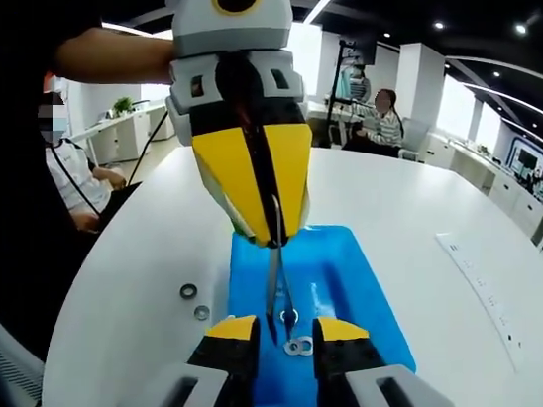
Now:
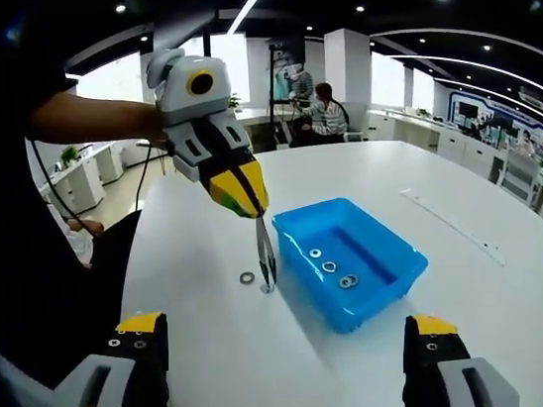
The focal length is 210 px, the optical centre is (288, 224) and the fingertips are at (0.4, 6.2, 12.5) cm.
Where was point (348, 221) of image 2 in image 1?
[343, 260]
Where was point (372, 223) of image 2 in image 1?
[366, 272]
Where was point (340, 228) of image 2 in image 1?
[331, 265]
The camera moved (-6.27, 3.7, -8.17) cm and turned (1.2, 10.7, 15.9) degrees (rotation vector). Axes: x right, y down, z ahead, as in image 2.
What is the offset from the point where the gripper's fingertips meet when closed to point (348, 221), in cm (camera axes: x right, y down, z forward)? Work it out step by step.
Match in image 1: (343, 260)
Lens distortion: small
With the camera's turn undone = (343, 260) rotated by (-1.2, -10.7, -15.9) degrees = (311, 253)
Parallax in x = 311 - 348 = -37 px
Pixels from centre = 311 - 288 = 23 px
Depth = (focal length * move right - pixels from centre * move ahead) / parallax = (210 * (-6.27) - 23 * (-8.17)) / (-37) = (-1316.7 - (-187.91)) / (-37) = -1128.79 / (-37) = 30.5 cm
Right of the camera ≈ 9.0 cm
Down from the camera ≈ -0.5 cm
Offset = (right, down, depth) - fingertips = (9.0, -0.5, 30.5) - (0.4, 6.2, 12.5) = (8.6, -6.7, 18.0) cm
Between the fingers? no
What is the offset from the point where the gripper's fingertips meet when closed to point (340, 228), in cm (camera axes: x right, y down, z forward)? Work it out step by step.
Match in image 1: (331, 265)
Lens distortion: small
With the camera's turn undone = (331, 265) rotated by (-1.2, -10.7, -15.9) degrees = (302, 261)
Parallax in x = 302 - 340 = -38 px
Pixels from centre = 302 - 288 = 14 px
Depth = (focal length * move right - pixels from centre * move ahead) / parallax = (210 * (-6.27) - 14 * (-8.17)) / (-38) = (-1316.7 - (-114.38)) / (-38) = -1202.32 / (-38) = 31.6 cm
Right of the camera ≈ 8.0 cm
Down from the camera ≈ 0.6 cm
Offset = (right, down, depth) - fingertips = (8.0, 0.6, 31.6) - (0.4, 6.2, 12.5) = (7.6, -5.6, 19.1) cm
Between the fingers? no
